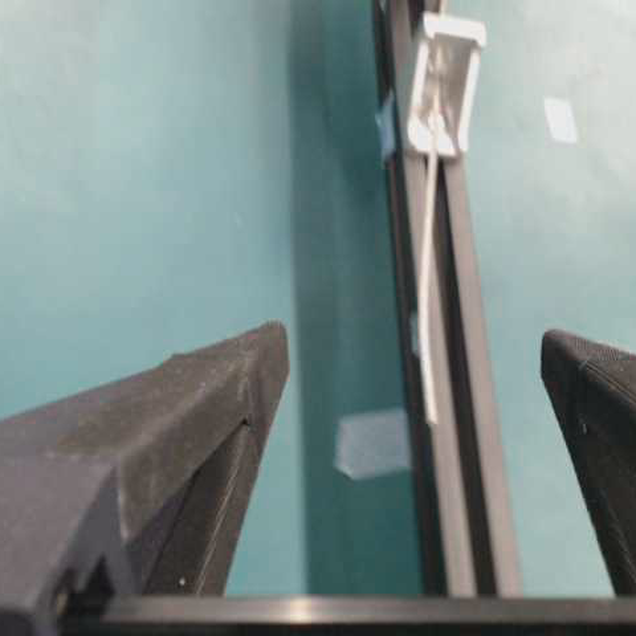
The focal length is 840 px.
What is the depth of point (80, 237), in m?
0.25
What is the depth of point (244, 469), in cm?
14.3
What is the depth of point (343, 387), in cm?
25.7
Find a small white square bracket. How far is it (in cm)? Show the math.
Location: (448, 43)
Opposite edges: (406, 79), (474, 91)
Span in pixels = √((474 − 406)² + (91 − 79)²) = 69 px
Physical span ≈ 2.1 cm
Depth = focal length × physical span ÷ span in pixels = 840 × 2.1 ÷ 69 = 25.6 cm
